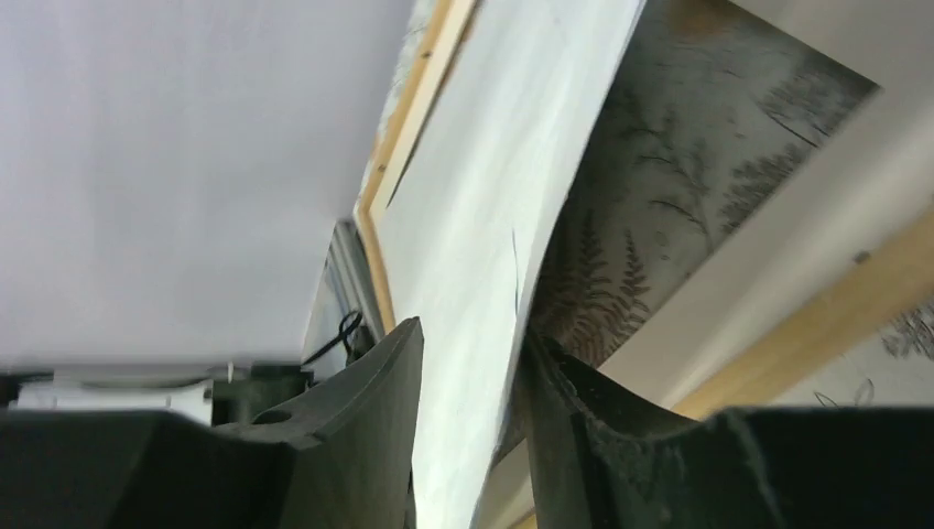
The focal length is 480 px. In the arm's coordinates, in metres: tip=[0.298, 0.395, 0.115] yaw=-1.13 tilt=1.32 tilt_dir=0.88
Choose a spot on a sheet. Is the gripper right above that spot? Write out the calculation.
Sheet: pixel (465, 226)
Going straight down, the gripper lands at: (690, 336)
Error right in the image ≈ -0.181 m
Error up in the image ≈ 0.094 m
Image right, in the arm's axes = (cos(yaw), sin(yaw)) = (cos(-1.13), sin(-1.13)) = (0.427, -0.904)
Image up, in the arm's axes = (-sin(yaw), cos(yaw)) = (0.904, 0.427)
Move = error right · image right + error up · image up = -0.181 · (0.427, -0.904) + 0.094 · (0.904, 0.427) = (0.008, 0.204) m
Goal = tip + move = (0.298, 0.395) + (0.008, 0.204) = (0.306, 0.599) m
Distance to move = √(0.008² + 0.204²) = 0.204 m
Lined up (within 0.02 m)? 0.204 ≥ 0.02, so no
